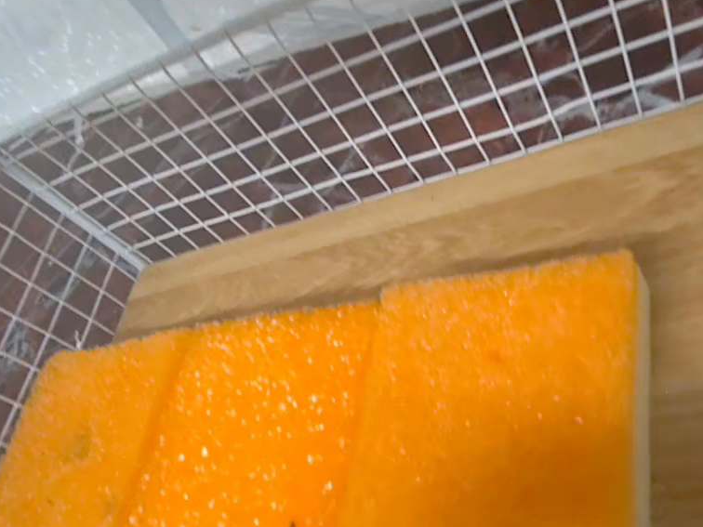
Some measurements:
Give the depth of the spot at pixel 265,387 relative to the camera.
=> The depth is 18.6 cm.
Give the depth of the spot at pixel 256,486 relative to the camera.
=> The depth is 16.9 cm.
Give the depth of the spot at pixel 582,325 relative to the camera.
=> The depth is 13.7 cm.
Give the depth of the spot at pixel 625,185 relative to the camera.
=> The depth is 17.6 cm.
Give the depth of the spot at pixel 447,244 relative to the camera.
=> The depth is 20.5 cm.
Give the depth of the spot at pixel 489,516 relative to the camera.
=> The depth is 12.8 cm.
